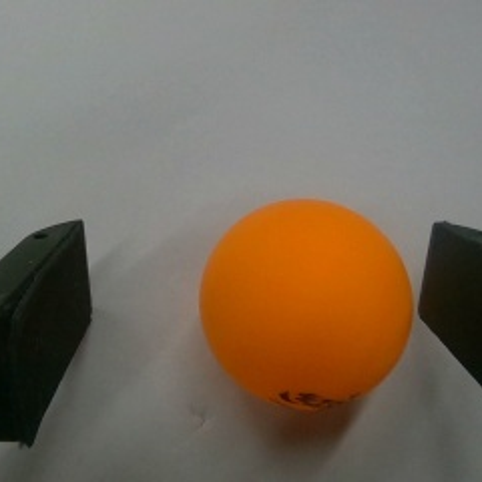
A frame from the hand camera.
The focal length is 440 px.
Q: Looking at the picture, what's the actual width of the ball (mm)?
A: 37 mm.
